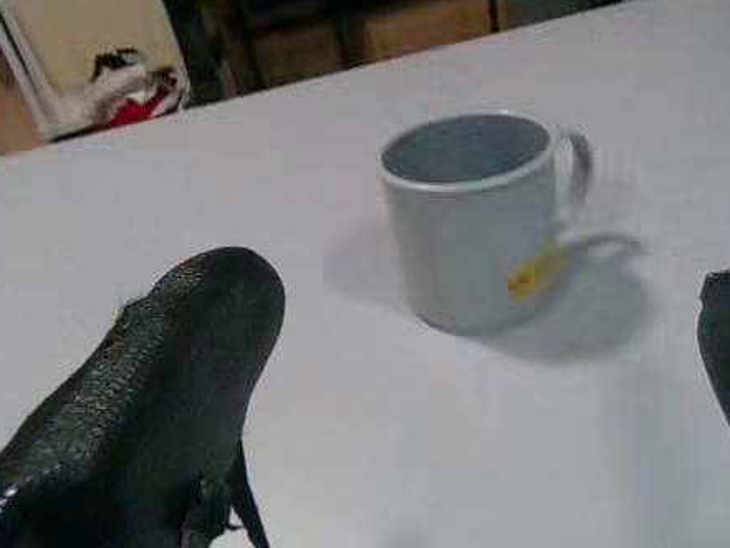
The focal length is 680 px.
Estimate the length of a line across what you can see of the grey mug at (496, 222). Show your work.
True span: about 9.8 cm
Edge pixels: (474, 112), (516, 323)
Span in pixels = sqrt((516 - 474)^2 + (323 - 112)^2) = 215 px
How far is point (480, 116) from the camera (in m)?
0.311
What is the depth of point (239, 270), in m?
0.090
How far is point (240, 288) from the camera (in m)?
0.088
